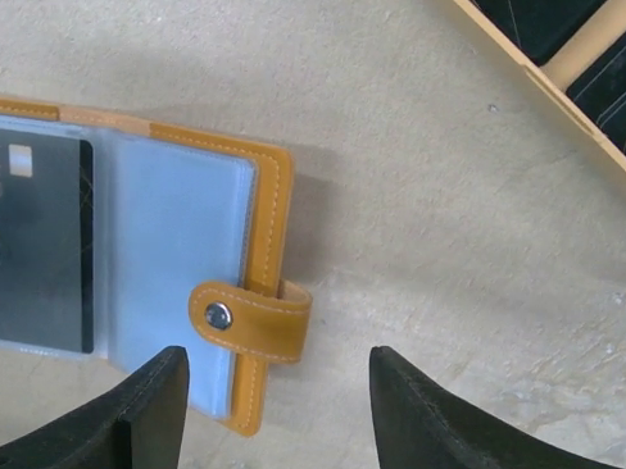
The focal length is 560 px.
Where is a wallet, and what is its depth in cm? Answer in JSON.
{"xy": [131, 205], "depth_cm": 19.9}
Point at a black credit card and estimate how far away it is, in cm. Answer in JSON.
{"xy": [22, 171], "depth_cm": 20.1}
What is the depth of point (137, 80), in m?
0.20
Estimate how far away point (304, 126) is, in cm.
19.2
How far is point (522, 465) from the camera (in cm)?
7.2
